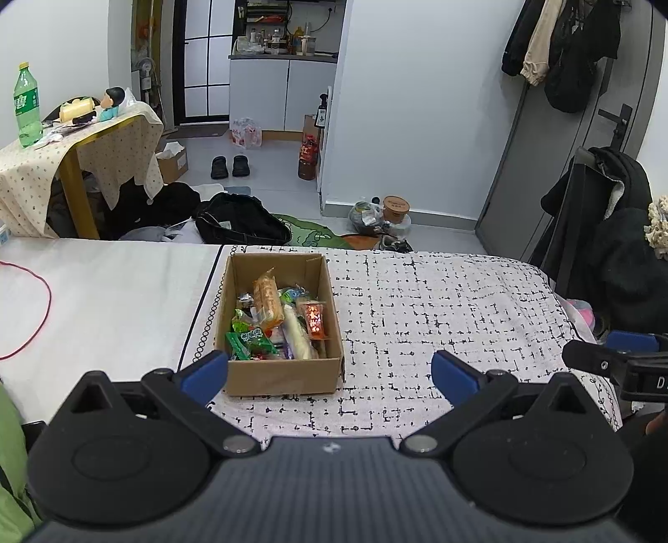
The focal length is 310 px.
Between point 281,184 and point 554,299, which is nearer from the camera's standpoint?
point 554,299

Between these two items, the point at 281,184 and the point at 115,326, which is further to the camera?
the point at 281,184

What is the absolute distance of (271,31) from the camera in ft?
6.522

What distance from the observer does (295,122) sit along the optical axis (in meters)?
2.357

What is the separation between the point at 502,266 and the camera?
2.156 ft

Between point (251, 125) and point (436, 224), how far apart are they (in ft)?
5.125

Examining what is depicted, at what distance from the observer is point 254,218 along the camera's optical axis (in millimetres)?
1230

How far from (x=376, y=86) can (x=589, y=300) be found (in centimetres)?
119.3

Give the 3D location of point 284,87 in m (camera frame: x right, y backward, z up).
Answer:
(-0.367, -2.141, 1.529)

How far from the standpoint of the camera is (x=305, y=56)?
1.976 metres

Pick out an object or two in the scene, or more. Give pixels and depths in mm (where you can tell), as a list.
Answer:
- pale grey tiled floor [271,167]: 1992 mm
- dotted cloth [25,183]
- black-framed glass door [202,58]
- green bottle [27,111]
- grey door [555,138]: 987 mm

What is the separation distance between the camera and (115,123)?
54.0cm

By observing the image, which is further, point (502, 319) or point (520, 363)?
point (502, 319)

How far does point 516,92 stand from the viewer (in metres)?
1.138

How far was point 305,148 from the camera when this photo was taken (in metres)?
1.760

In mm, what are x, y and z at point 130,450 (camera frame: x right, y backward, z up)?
(-43, -48, -37)

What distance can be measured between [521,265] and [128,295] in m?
0.877

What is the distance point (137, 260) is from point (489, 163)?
5.359ft
